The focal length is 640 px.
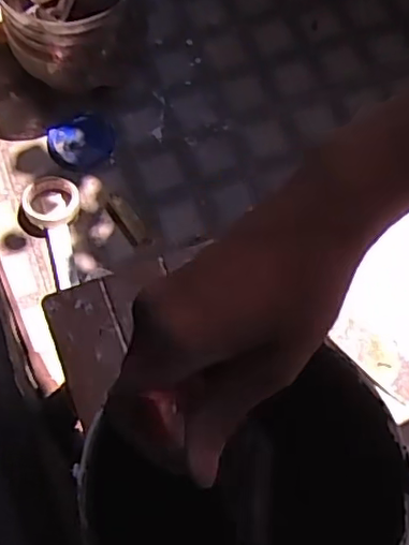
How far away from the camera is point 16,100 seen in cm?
114.2

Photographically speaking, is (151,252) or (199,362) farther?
(151,252)

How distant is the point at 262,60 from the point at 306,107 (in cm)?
13.0

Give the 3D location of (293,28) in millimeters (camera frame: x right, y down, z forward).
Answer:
(171, -469, 1251)

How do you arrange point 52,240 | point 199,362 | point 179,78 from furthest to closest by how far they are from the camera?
point 179,78, point 52,240, point 199,362

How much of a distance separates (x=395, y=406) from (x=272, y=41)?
875mm

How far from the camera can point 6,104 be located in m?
1.145

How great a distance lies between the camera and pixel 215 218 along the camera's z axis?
43.26 inches

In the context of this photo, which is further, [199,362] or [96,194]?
[96,194]

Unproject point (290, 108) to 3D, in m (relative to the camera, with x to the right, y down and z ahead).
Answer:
(0.155, -0.295, 1.170)

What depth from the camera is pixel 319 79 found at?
1.184 m

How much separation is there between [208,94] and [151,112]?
0.368ft

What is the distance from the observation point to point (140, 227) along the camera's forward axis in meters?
1.062

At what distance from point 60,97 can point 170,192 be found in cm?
25.5

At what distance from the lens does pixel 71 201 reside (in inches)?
42.24

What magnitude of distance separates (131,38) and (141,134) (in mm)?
165

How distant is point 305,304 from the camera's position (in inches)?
10.23

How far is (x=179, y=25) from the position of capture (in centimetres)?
122.0

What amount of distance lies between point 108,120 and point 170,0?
29.4cm

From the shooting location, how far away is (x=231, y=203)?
1113mm

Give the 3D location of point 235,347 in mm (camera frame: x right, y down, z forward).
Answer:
(12, 30, 255)

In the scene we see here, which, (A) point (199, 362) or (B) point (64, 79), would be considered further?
(B) point (64, 79)

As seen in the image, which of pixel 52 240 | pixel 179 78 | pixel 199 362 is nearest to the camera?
pixel 199 362
